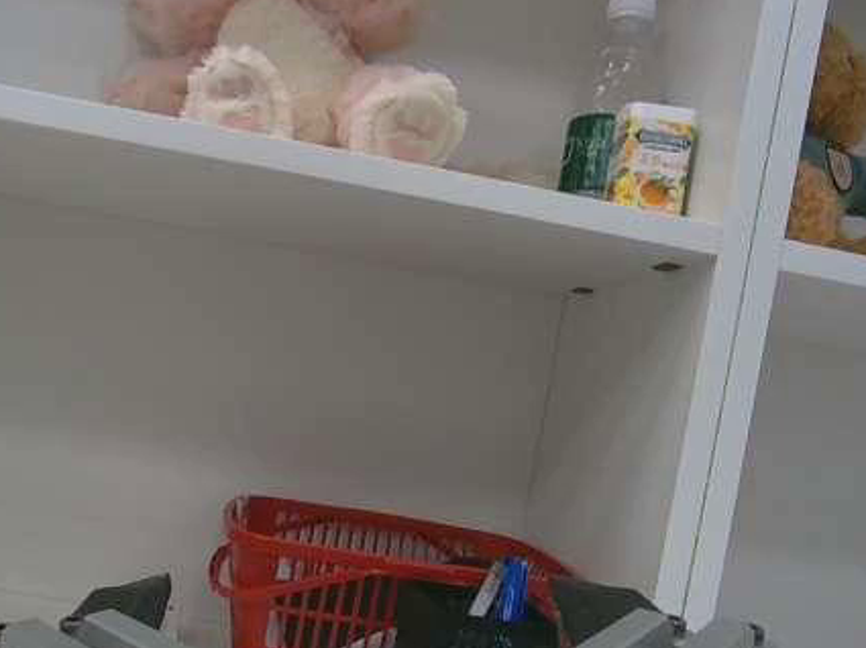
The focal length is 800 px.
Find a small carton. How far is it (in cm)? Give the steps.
Position in the image: (655, 135)
Opposite edges: (613, 150), (692, 163)
Size in the image = sqrt((692 - 613)^2 + (163 - 150)^2) = 80 px
Real size: about 4.8 cm
Distance = focal length * real size / size in the image = 800 * 4.8 / 80 = 48.0 cm
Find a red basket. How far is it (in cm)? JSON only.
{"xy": [306, 573], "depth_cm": 50.7}
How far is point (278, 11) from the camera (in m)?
0.561
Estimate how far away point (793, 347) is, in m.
0.707
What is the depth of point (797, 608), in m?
0.723
